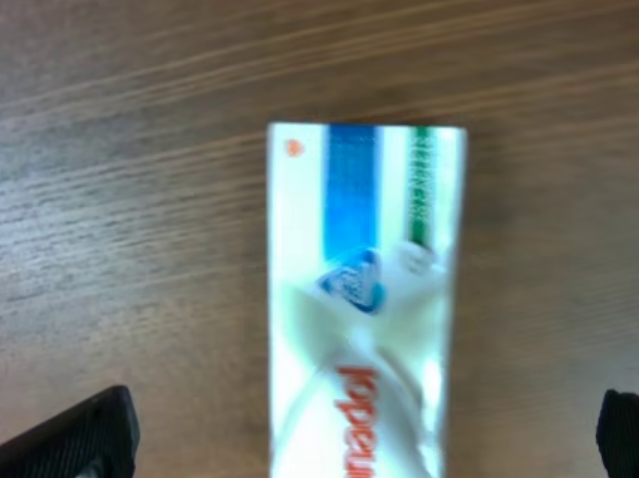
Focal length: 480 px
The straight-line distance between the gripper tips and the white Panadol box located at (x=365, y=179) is 60 mm.
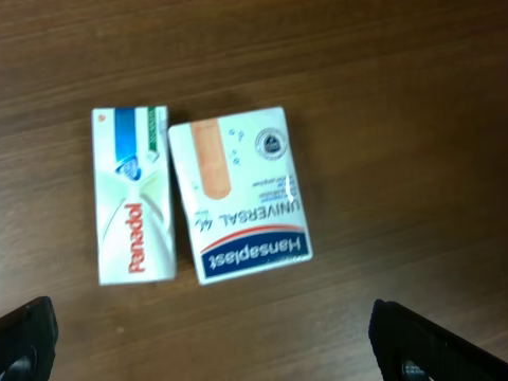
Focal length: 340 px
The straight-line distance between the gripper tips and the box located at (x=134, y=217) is 150 mm.
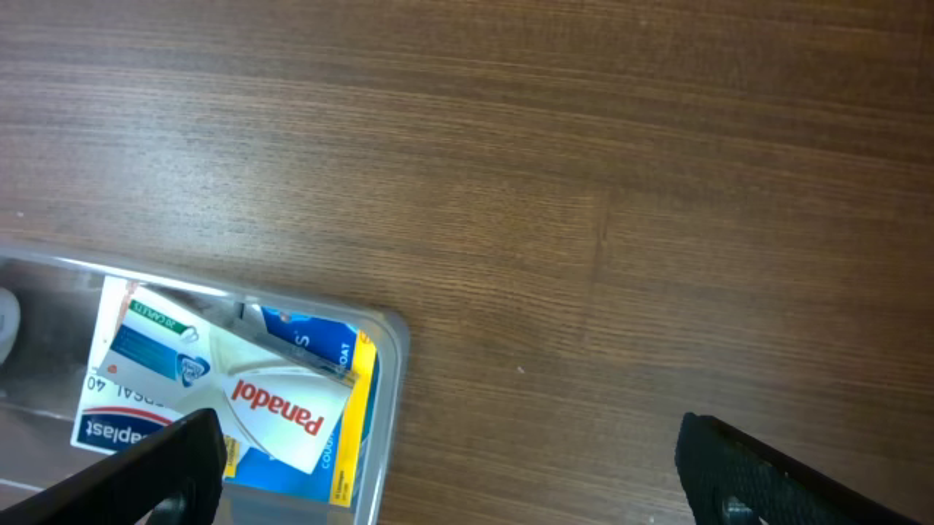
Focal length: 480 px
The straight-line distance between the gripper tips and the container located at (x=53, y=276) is 352 mm.
